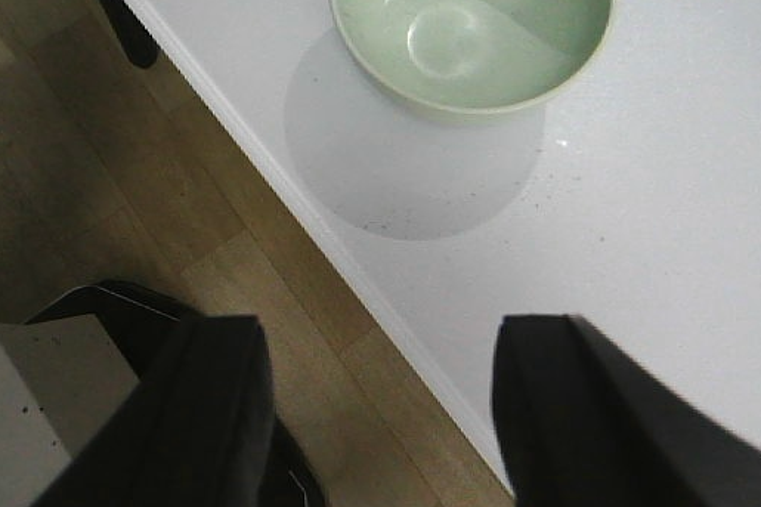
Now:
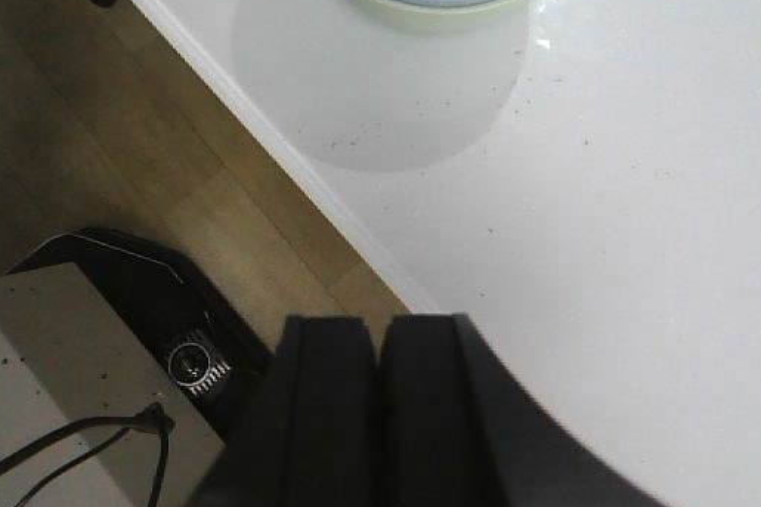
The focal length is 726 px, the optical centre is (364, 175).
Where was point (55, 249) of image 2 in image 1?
[76, 299]
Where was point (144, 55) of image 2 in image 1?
[176, 115]
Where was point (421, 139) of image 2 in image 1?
[447, 226]
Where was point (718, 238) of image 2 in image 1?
[724, 337]
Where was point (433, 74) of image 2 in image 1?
[461, 166]
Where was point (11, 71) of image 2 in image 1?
[48, 124]
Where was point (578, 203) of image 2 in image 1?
[592, 295]
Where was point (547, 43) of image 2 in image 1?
[567, 144]
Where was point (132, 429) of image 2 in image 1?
hidden
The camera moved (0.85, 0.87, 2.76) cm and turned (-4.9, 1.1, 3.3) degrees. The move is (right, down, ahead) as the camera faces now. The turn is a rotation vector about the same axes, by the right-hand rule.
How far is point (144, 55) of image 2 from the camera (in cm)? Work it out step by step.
In image 1: (176, 115)
Lens distortion: small
Without the rotation = (176, 115) rotated by (4.9, -1.1, -3.3) degrees = (154, 63)
Disparity in x = 154 - 144 = 10 px
Pixels from centre = 154 - 364 = -210 px
Depth = (focal length * move right - pixels from centre * move ahead) / disparity = (726 * 0.85 - (-210) * 2.76) / 10 = (617.1 - (-579.6)) / 10 = 1196.7 / 10 = 119.7 cm
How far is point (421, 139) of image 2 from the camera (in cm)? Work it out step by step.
In image 1: (447, 226)
Lens distortion: small
Without the rotation = (447, 226) rotated by (4.9, -1.1, -3.3) degrees = (434, 159)
Disparity in y = 159 - 139 = 20 px
Pixels from centre = 159 - 175 = -16 px
Depth = (focal length * move down - pixels from centre * move ahead) / disparity = (726 * 0.87 - (-16) * 2.76) / 20 = (631.62 - (-44.16)) / 20 = 675.78 / 20 = 33.8 cm
